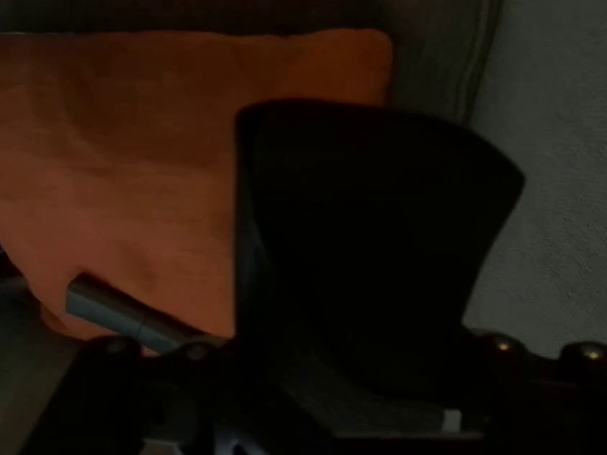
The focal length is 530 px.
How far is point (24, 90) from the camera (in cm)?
43.6
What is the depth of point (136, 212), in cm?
43.6
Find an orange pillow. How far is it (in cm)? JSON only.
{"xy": [127, 158], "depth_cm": 41.8}
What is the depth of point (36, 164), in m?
0.443
